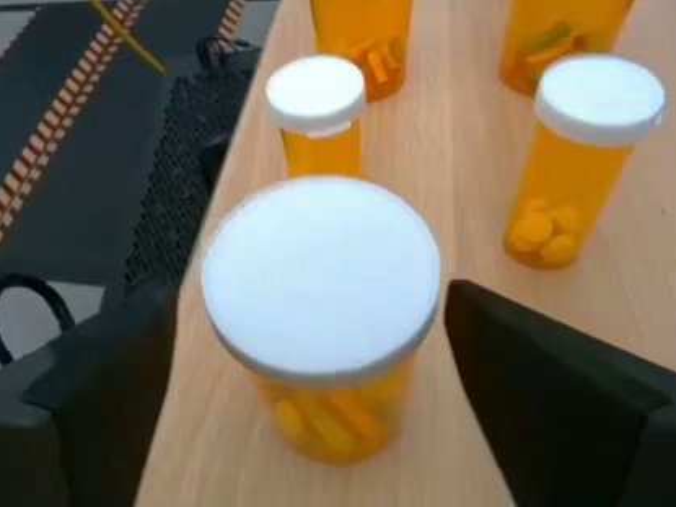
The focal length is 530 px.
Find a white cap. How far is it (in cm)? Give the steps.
Pixel: (320, 261)
Endpoints: (202, 282), (438, 282)
Apparent size = 438 − 202 = 236 px
Physical size ≈ 4.2 cm
Distance = focal length × physical size ÷ apparent size = 530 × 4.2 ÷ 236 = 9.4 cm
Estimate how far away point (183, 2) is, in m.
2.342
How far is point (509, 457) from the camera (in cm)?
8.4
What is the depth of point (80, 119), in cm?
194.3
